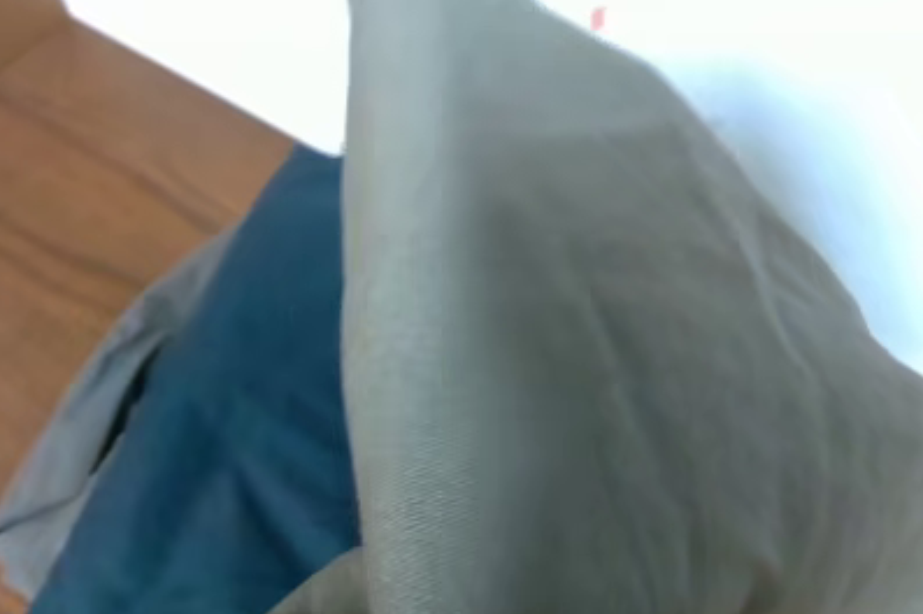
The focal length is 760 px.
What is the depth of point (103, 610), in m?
0.275
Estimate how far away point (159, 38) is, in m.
0.444
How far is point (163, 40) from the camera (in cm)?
44.3
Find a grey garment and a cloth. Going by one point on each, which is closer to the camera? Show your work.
Grey garment: at (36, 517), depth ≈ 32.7 cm
Cloth: at (217, 519), depth ≈ 29.3 cm
Depths: 29.3 < 32.7
Closer: cloth
